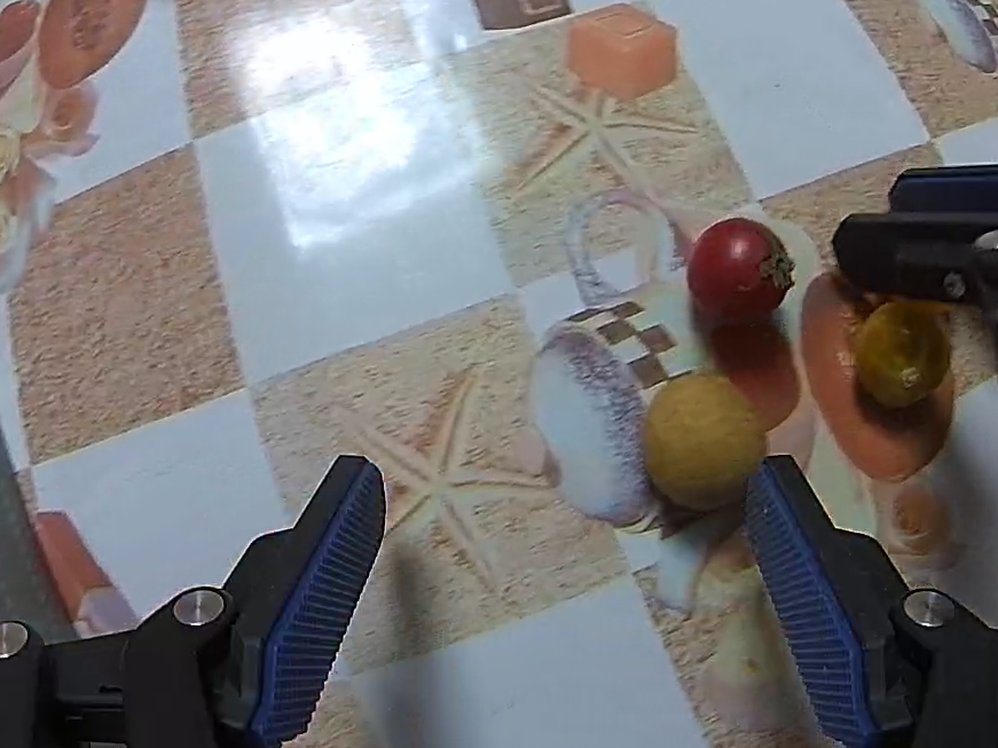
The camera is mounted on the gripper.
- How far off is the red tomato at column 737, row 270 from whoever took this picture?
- 143 mm
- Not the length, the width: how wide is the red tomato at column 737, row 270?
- 24 mm
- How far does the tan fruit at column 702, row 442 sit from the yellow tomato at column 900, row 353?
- 53 mm
